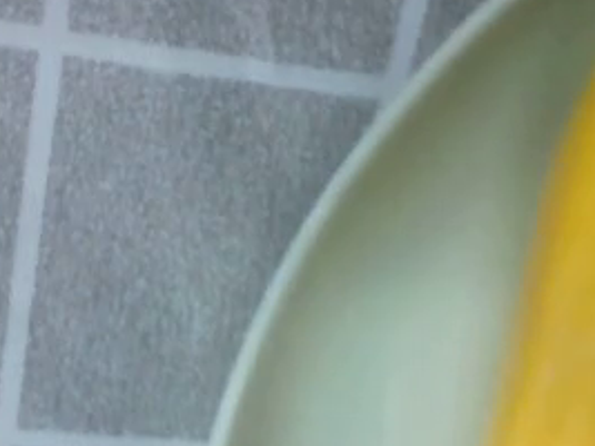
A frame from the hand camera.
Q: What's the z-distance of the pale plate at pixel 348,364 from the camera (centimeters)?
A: 17.1 centimeters
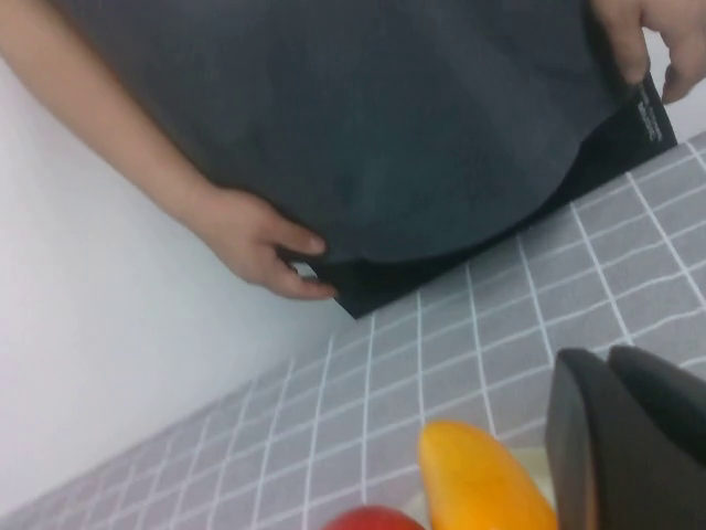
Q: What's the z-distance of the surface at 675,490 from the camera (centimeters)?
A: 6.7 centimeters
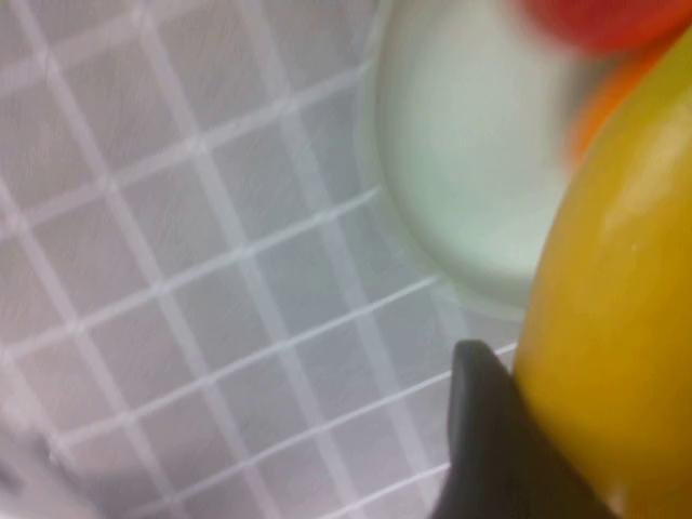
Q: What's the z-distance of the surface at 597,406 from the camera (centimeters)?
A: 7.8 centimeters
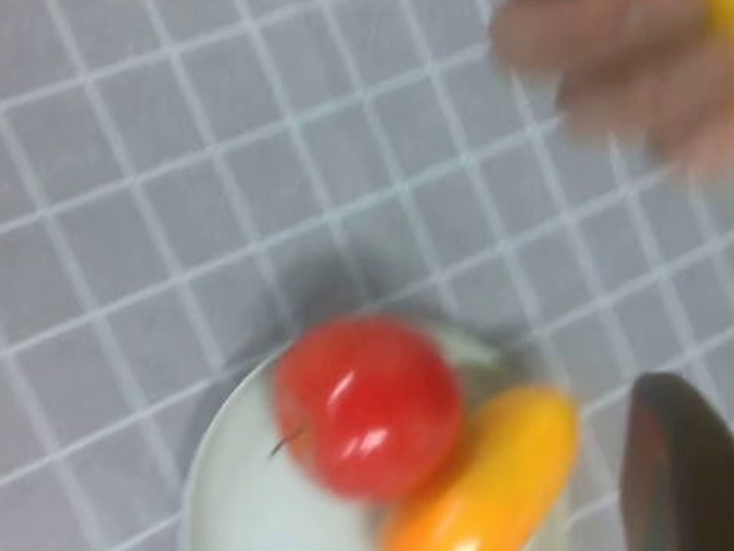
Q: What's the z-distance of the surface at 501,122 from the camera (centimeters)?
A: 50.3 centimeters
